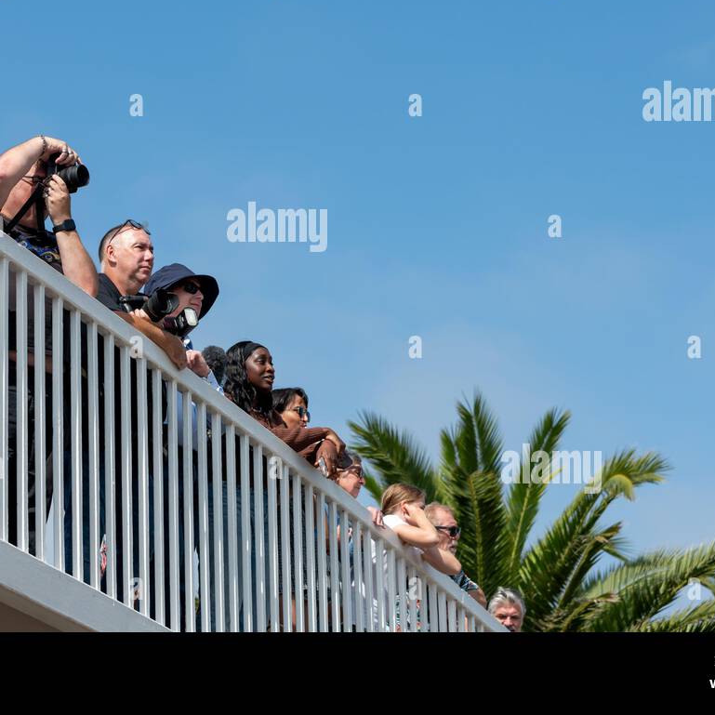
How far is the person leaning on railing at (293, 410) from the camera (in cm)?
1792.9
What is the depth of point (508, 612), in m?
22.90
